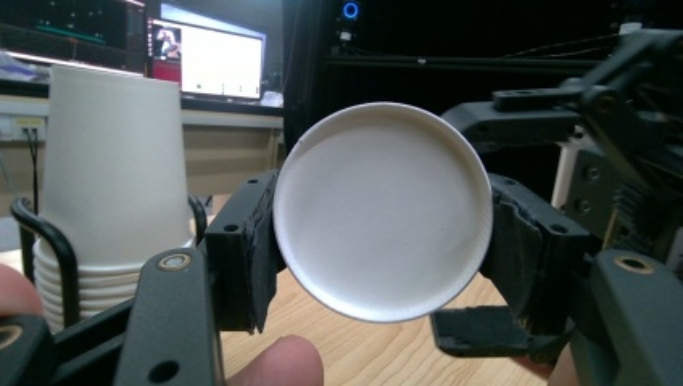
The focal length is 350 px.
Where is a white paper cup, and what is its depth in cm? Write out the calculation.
Location: (382, 213)
Edge pixels: (274, 212), (492, 212)
Size in the image = 492 - 274 = 218 px
True size: about 5.8 cm
Depth = focal length * true size / size in the image = 350 * 5.8 / 218 = 9.3 cm
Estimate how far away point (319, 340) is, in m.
0.301
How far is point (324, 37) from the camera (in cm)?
149.7
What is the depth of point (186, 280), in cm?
6.5
